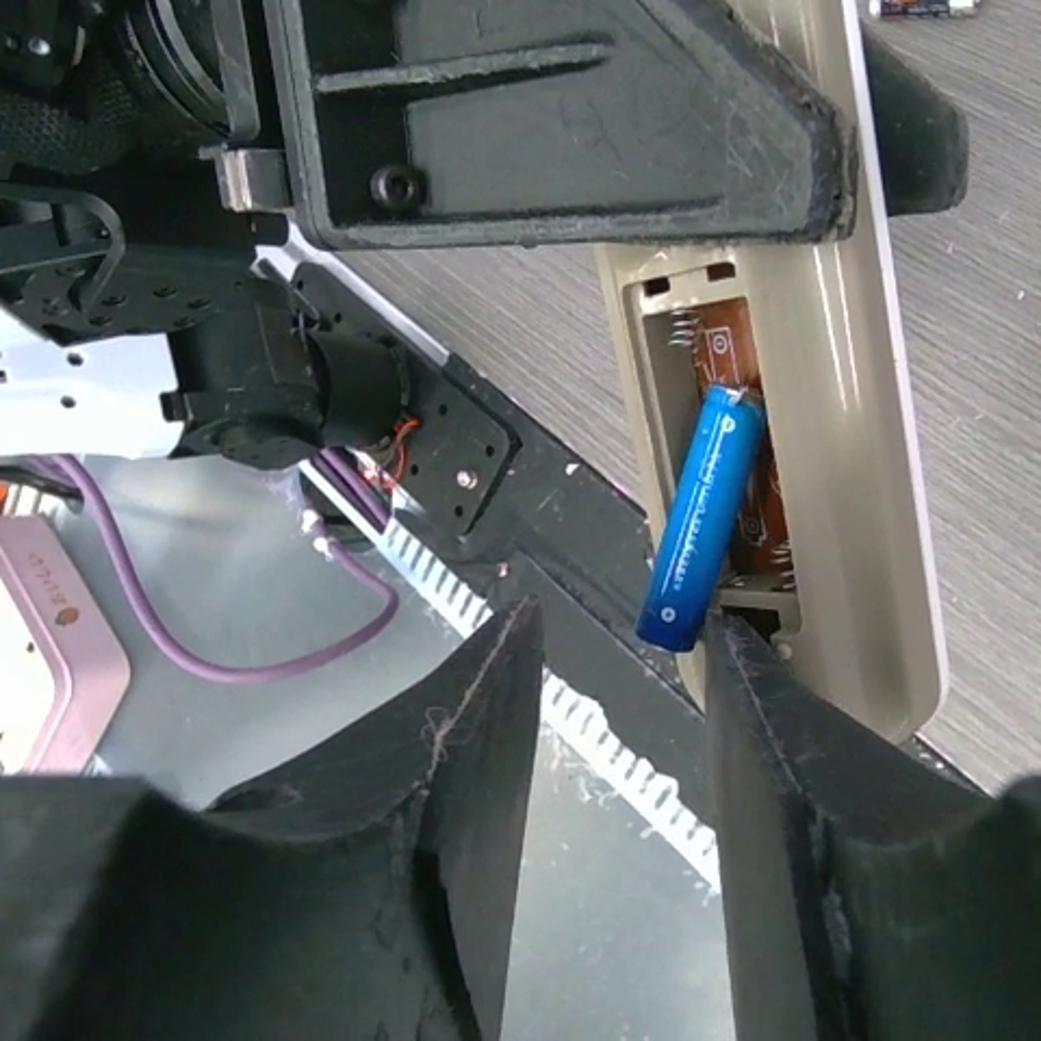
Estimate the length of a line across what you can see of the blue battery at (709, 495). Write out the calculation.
Physical size: about 4.2 cm
Edge pixels: (663, 646), (742, 391)
Size in the image = sqrt((742 - 663)^2 + (646 - 391)^2) = 267 px
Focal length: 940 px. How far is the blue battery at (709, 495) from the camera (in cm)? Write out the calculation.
Depth = focal length * physical size / size in the image = 940 * 4.2 / 267 = 14.8 cm
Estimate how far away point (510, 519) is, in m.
0.509
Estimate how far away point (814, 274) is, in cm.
12.6
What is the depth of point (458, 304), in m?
0.521
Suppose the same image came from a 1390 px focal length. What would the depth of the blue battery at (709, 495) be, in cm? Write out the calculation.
Depth = focal length * physical size / size in the image = 1390 * 4.2 / 267 = 21.9 cm
